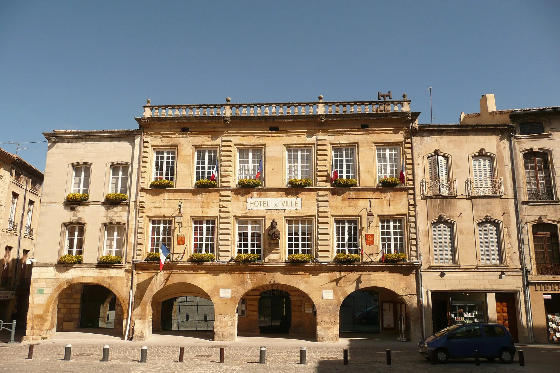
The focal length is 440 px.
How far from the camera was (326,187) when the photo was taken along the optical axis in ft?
73.4

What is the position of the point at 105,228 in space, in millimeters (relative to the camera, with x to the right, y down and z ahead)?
(-9052, 2204, 23000)

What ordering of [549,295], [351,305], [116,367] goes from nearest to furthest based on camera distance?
[116,367] < [549,295] < [351,305]

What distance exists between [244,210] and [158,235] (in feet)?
15.4

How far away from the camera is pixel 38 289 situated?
73.1 feet

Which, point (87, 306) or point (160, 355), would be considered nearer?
point (160, 355)

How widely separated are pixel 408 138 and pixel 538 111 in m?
6.73

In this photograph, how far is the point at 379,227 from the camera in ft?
72.4

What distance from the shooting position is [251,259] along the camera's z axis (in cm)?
2162

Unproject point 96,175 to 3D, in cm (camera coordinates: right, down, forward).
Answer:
(-977, -58, 2353)

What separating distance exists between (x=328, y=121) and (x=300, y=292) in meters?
9.56

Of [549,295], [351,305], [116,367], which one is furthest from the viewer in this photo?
[351,305]

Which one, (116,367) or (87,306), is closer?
(116,367)

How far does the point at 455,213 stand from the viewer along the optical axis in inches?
868

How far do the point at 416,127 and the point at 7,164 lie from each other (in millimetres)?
24723

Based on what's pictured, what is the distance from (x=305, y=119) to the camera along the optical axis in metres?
23.2

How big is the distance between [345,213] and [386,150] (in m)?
4.07

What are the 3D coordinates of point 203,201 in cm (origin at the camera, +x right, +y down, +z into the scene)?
(-392, 76, 2275)

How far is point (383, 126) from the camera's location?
23.1m

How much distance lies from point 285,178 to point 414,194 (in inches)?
259

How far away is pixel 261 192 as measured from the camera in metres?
22.6

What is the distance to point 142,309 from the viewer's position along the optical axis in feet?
71.4
